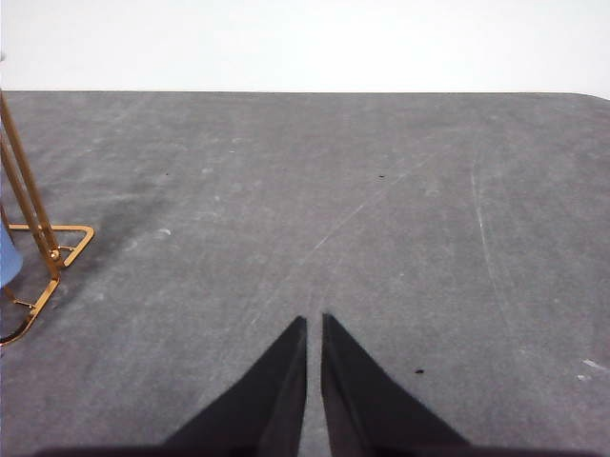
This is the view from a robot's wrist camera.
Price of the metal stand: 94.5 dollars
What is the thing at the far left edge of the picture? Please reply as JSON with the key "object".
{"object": "gold-coloured wire rack or stand, partly out of view"}
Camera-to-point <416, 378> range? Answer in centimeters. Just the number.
24.3
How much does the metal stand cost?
The metal stand costs 94.5 dollars.
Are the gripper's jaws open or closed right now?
Nearly closed, with a narrow gap.
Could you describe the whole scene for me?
A mostly bare, dark grey surface with light scuffs and a few small dark specks stretches back to a pale background. At the left edge, part of a gold-coloured wire frame is visible with something pale blue beside it. The dark, blurry tips of a gripper reach in from the bottom.
